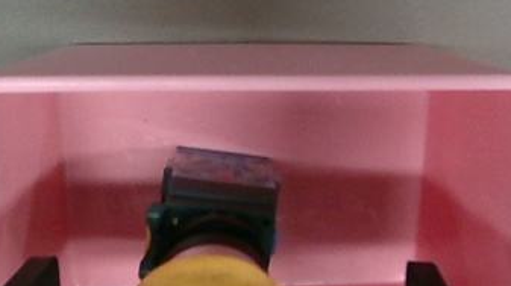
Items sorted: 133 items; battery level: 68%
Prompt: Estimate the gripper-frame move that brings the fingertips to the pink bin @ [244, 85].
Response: 0 centimetres right, then 6 centimetres up, then 3 centimetres back

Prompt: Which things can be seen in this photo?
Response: A pink box-like container, a dark object with a yellow rounded part, and two black tips at the bottom edge are in view.

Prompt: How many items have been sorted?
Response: 133 items have been sorted.

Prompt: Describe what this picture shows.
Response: A slightly blurry close view shows a pink open container with a dark object that has a yellow rounded part, and black gripper tips at the bottom edge.

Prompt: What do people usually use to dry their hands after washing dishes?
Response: A towel

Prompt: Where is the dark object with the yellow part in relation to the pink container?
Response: It is in front of or inside the pink container.

